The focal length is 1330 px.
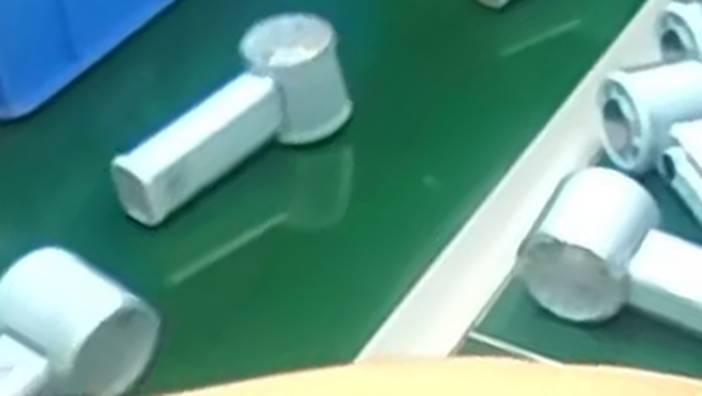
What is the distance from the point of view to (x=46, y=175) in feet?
2.875

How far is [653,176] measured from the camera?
732 mm

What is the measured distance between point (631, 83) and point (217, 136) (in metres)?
0.240

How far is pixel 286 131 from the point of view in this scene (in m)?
0.798

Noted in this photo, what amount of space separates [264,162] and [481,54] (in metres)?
0.535

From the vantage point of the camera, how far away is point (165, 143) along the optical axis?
2.565 feet

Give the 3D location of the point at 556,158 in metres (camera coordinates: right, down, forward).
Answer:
(0.134, -0.026, 0.864)

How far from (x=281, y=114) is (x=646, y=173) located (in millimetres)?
215

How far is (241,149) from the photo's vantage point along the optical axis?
0.792 meters

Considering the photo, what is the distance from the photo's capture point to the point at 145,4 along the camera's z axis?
0.909 m

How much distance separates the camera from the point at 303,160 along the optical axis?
82.2 centimetres

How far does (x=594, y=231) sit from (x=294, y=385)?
0.278m

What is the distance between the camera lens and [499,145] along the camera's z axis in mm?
1388

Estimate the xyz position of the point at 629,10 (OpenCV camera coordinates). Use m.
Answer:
(0.213, -0.144, 1.004)

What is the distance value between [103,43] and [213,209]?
0.134 m

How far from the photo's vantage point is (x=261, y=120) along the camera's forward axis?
787 mm

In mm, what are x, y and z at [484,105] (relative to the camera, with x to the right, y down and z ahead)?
(135, -94, 1344)

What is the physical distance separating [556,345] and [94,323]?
223 millimetres
